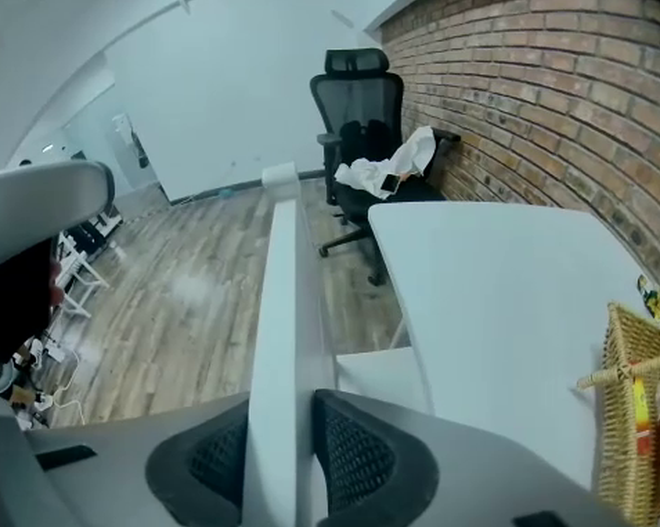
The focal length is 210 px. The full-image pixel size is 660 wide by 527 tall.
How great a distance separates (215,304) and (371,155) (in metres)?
1.249

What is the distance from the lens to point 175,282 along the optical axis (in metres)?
1.279

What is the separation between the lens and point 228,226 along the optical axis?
174.5 cm

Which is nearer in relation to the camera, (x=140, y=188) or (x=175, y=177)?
(x=175, y=177)

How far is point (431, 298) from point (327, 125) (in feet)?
3.772

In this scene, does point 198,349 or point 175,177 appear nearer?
point 198,349

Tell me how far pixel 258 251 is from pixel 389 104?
1.217m

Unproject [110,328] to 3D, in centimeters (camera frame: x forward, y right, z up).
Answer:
(100.2, -160.5, -43.4)

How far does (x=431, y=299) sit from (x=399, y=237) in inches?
3.87

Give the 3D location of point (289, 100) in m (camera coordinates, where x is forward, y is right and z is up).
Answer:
(1.728, -0.316, 1.530)

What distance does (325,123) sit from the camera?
1045 mm

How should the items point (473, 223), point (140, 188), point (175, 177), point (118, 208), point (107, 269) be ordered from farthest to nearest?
point (140, 188), point (118, 208), point (175, 177), point (107, 269), point (473, 223)

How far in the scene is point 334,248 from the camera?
1.404 metres

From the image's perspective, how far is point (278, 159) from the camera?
83.04 inches

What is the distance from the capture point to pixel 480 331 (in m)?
0.169

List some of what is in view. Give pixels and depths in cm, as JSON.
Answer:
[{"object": "black chair", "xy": [364, 114], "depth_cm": 104.8}]

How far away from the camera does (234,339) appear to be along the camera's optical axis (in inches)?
37.47

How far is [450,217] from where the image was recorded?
0.309 meters
